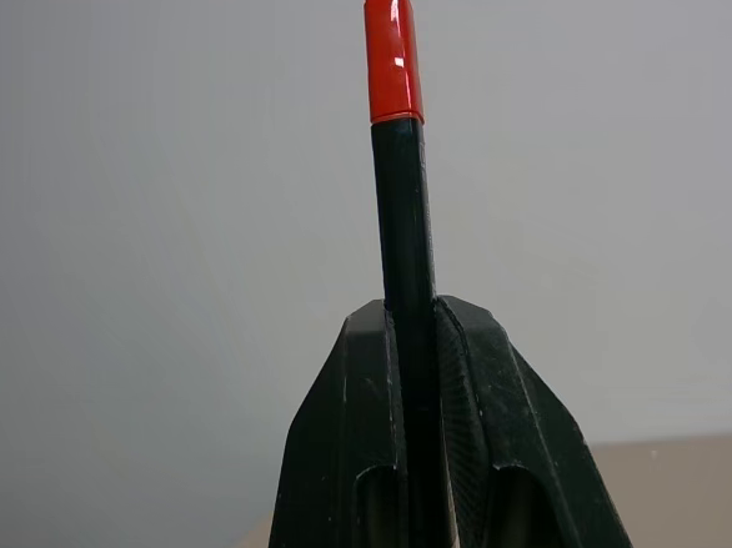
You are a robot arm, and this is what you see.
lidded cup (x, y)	no lidded cup in view
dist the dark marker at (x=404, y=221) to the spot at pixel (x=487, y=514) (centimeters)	5.5
